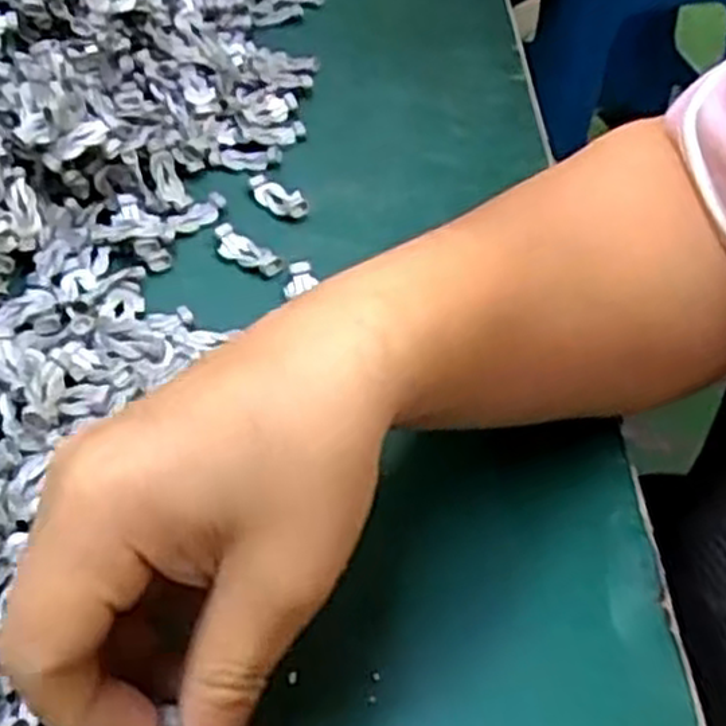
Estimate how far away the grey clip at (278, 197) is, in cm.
42.9
